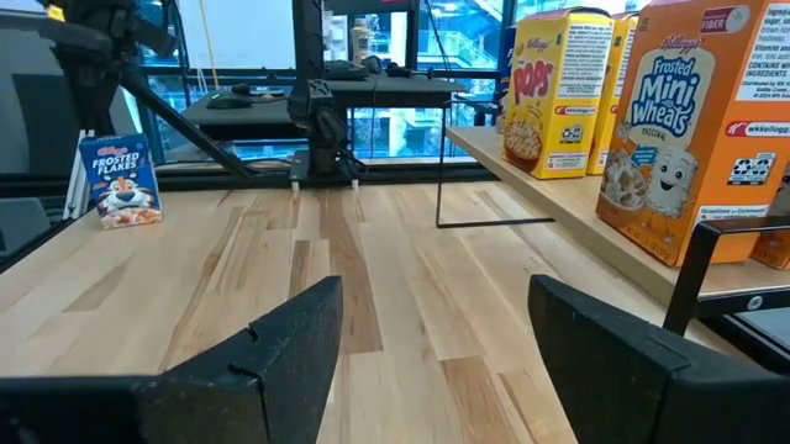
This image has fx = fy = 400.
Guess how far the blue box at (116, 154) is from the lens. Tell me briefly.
Close to 20.8 inches.

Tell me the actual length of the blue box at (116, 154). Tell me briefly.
Roughly 4.9 inches.

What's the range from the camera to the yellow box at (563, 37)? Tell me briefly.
Roughly 11.1 inches.

